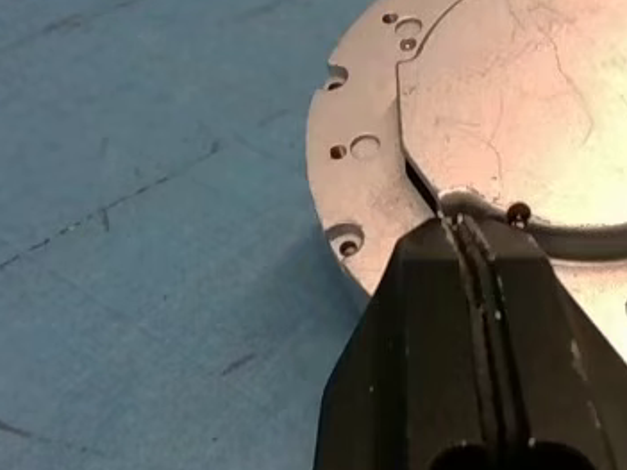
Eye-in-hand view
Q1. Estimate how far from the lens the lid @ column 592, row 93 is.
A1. ~11.0 cm

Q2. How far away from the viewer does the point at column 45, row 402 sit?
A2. ~13.2 cm

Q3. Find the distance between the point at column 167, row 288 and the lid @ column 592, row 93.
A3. ~9.0 cm

